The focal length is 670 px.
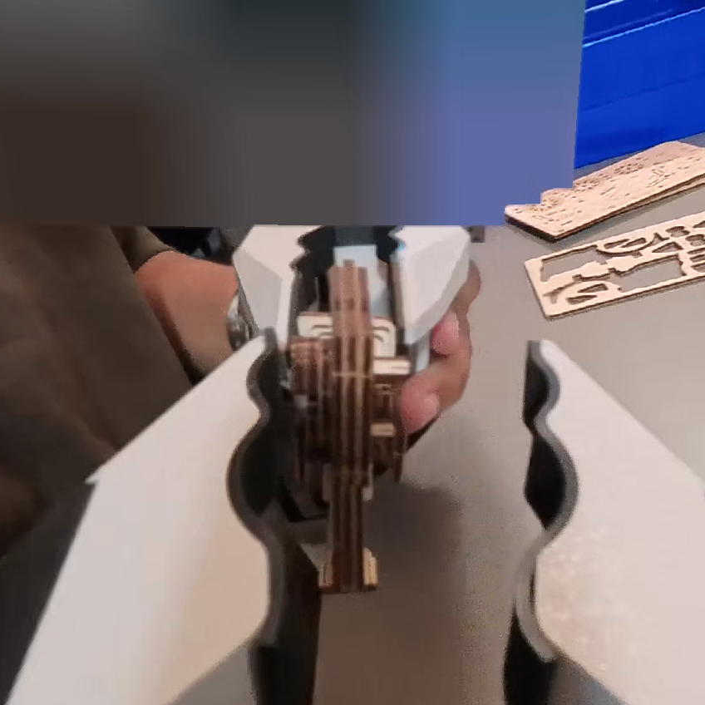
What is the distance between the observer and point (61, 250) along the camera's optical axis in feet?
1.050

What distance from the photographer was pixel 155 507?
0.088 m

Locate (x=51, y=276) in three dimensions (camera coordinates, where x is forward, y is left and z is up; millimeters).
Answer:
(308, 129, 30)

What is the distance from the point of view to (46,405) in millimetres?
273

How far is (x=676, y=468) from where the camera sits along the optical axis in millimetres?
91

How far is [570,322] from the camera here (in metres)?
0.395

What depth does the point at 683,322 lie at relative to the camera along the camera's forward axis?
355 mm

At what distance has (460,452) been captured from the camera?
0.326 meters

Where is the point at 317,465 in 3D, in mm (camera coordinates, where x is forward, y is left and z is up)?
(151, 7, -27)

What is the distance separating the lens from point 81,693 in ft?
0.214

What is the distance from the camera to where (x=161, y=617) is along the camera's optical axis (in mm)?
73
